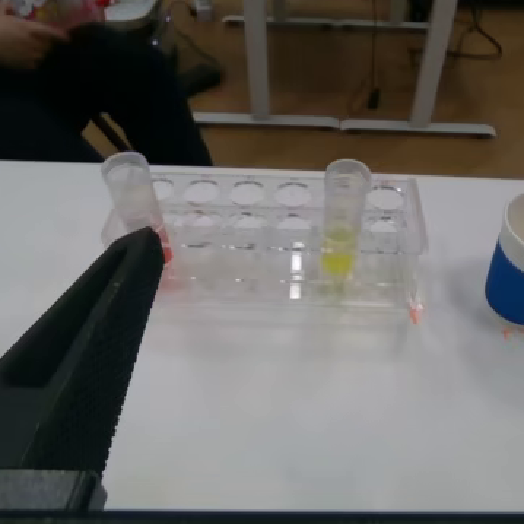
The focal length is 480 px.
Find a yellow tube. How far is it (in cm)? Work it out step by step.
Pixel: (343, 224)
Edge pixels: (325, 221), (361, 224)
Span in pixels = √((361 − 325)² + (224 − 221)²) = 36 px
True span ≈ 2.6 cm
Distance = focal length × true span / span in pixels = 480 × 2.6 / 36 = 34.7 cm
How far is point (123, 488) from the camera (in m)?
0.298
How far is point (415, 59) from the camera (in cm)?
219.4
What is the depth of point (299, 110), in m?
1.901
